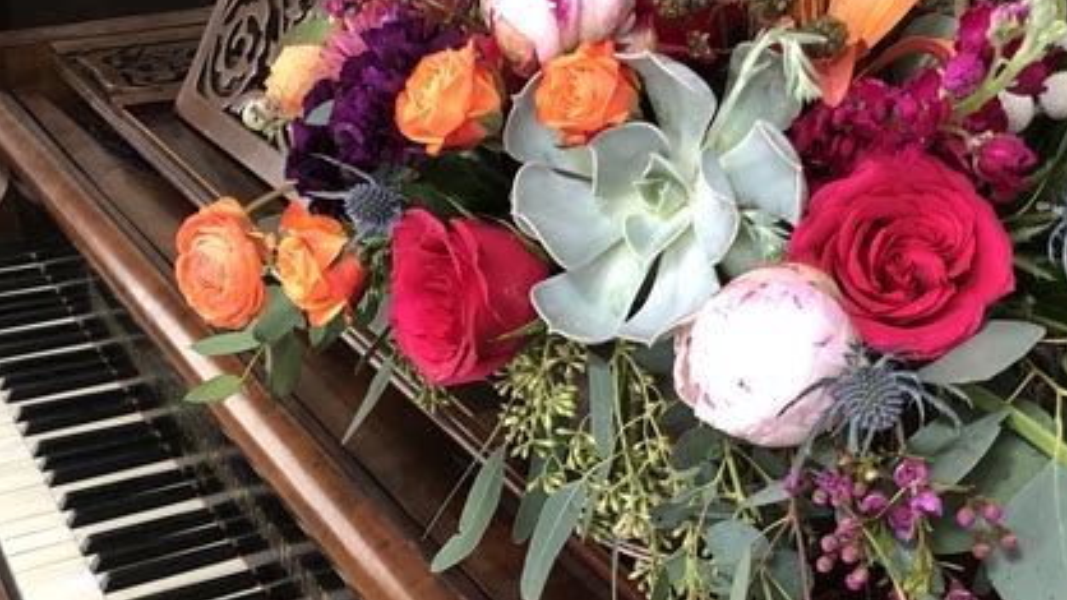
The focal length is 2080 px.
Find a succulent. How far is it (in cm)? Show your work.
Pixel: (657, 197)
Edge pixels: (532, 297), (792, 88)
Apparent size = √((792 - 532)² + (297 - 88)²) = 334 px
Real size ≈ 13.3 cm
Depth = focal length × real size / apparent size = 2080 × 13.3 / 334 = 82.8 cm
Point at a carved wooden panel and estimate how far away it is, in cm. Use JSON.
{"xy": [271, 6], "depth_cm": 146.6}
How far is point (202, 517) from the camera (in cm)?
138.5
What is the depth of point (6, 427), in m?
1.537
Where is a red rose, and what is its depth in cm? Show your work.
Pixel: (907, 254)
Edge pixels: (825, 187), (984, 312)
Apparent size = √((984 - 825)² + (312 - 187)²) = 202 px
Real size ≈ 7.5 cm
Depth = focal length × real size / apparent size = 2080 × 7.5 / 202 = 77.2 cm
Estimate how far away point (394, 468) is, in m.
1.103
